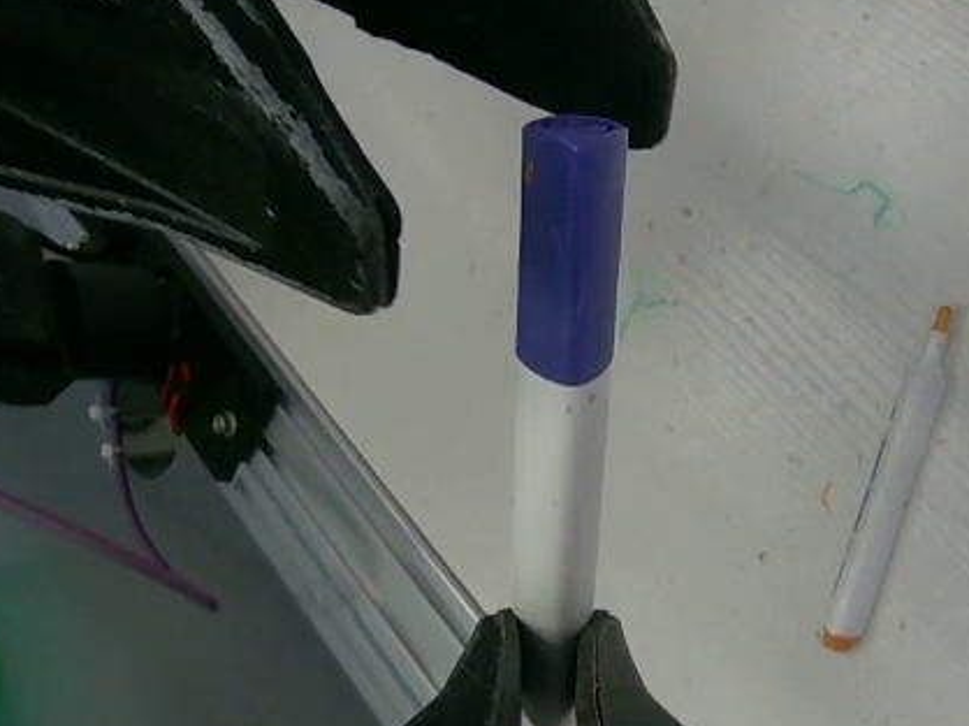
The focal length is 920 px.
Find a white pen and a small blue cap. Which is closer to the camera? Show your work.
White pen: pixel (914, 418), depth ≈ 27.9 cm
Small blue cap: pixel (573, 154), depth ≈ 9.9 cm
Comparison: 9.9 < 27.9
Answer: small blue cap
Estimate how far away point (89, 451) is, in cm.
60.1
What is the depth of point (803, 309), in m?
0.298
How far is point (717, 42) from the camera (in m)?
0.305
